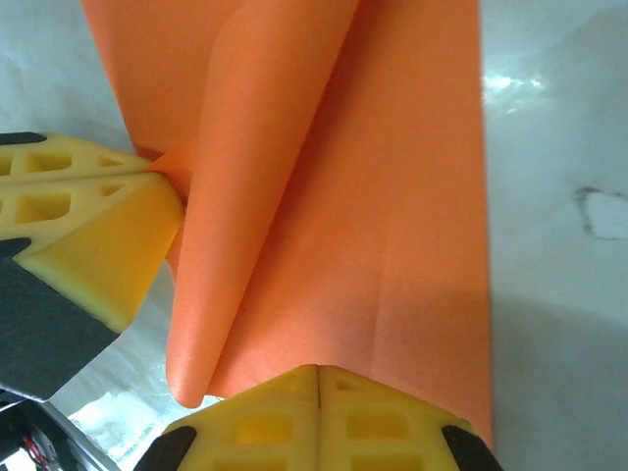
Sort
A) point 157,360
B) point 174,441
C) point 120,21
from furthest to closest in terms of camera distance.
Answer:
point 157,360
point 120,21
point 174,441

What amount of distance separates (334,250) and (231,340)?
0.173 feet

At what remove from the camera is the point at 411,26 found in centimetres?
6.1

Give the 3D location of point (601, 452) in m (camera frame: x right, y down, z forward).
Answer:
(0.051, 0.038, 0.068)

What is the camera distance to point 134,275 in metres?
0.098

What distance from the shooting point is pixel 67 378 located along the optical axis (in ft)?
0.336

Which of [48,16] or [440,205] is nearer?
[440,205]

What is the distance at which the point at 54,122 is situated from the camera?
14.2 centimetres

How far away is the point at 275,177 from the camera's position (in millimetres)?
77

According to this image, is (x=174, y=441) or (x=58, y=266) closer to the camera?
(x=174, y=441)

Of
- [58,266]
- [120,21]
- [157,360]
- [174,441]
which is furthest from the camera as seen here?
[157,360]

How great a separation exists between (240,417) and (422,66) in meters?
0.068

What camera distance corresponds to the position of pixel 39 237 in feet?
0.260

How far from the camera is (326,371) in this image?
0.085 m

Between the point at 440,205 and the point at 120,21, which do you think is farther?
the point at 120,21

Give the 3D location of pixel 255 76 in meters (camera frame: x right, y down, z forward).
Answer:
(-0.010, -0.028, 0.066)

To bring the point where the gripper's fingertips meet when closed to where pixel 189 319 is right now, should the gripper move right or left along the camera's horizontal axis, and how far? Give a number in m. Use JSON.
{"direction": "left", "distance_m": 0.032}

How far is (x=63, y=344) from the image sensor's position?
0.094m

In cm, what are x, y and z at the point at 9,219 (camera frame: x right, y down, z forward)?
(-6.6, -0.4, 8.2)

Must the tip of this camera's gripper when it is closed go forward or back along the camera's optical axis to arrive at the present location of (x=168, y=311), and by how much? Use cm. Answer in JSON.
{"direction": "forward", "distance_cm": 4.9}

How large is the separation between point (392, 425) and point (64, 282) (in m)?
0.074

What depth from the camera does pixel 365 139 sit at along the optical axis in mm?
73

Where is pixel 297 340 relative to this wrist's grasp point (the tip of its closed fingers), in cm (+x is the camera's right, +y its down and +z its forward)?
(-0.5, -0.8, 1.1)

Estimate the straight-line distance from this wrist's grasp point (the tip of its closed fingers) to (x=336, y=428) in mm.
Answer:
31

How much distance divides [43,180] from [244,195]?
54 millimetres

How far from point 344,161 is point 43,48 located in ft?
0.394

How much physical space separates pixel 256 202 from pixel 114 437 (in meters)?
0.235
